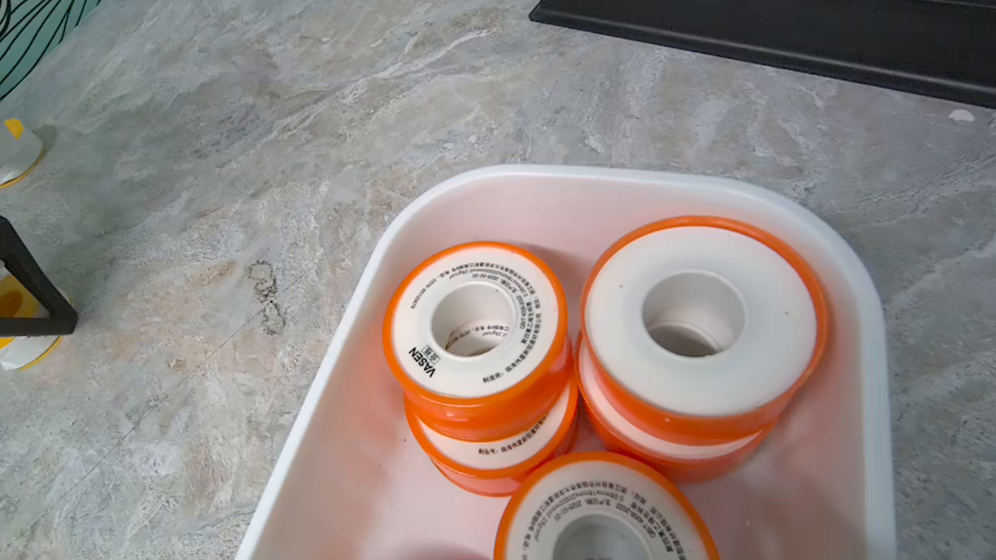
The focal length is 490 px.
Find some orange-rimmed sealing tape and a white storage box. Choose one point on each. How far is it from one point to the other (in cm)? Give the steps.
Orange-rimmed sealing tape: at (772, 277), depth ≈ 16.0 cm
White storage box: at (361, 515), depth ≈ 19.9 cm
Offset in the image plane ≈ 16.3 cm
Depth offset = 19.9 - 16.0 = 3.9 cm
Straight-line distance = √(offset in the image plane² + depth offset²) = √(16.3² + 3.9²) = 16.8 cm
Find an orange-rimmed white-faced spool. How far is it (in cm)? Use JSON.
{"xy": [596, 506], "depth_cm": 16.6}
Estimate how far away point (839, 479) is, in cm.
13.4
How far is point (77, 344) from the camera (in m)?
0.318
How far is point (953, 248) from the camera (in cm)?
20.2
